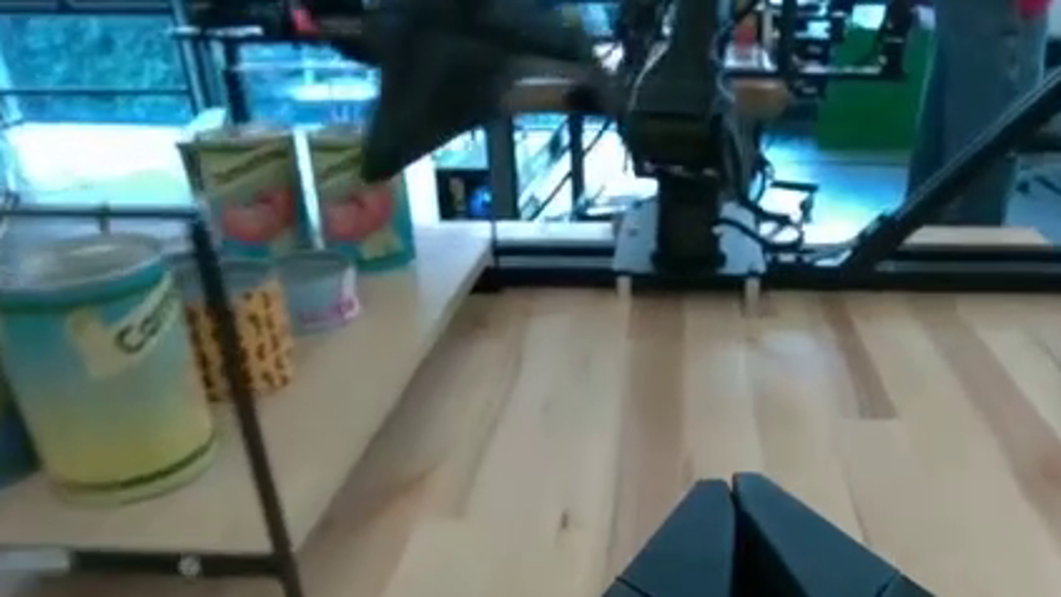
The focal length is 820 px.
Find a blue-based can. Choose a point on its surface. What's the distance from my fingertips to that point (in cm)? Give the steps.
Where the fingertips would meet: at (725, 511), depth ≈ 11.0 cm
Blue-based can: at (81, 297), depth ≈ 30.8 cm
Ahead = object depth - fingertip depth = 30.8 - 11.0 = 19.8 cm
Right of the fingertips ≈ -22.8 cm
Down from the fingertips ≈ -4.7 cm
Total distance = √(ahead² + right² + down²) = √(19.8² + (-22.8)² + (-4.7)²) = 30.6 cm
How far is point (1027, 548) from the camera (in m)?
0.394
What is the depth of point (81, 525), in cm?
33.1
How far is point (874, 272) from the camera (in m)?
0.698
